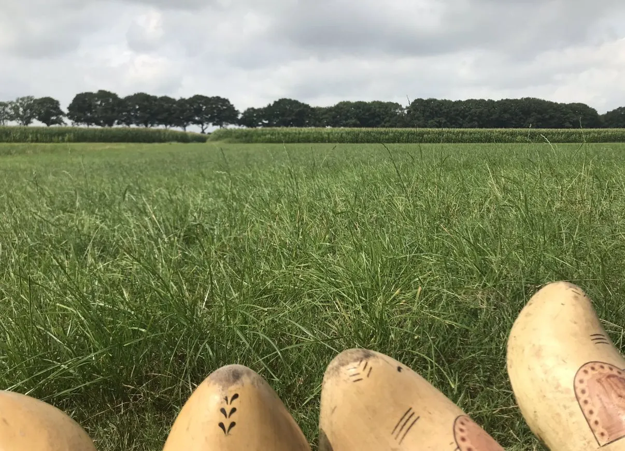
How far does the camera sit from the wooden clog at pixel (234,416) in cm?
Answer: 33.5 centimeters
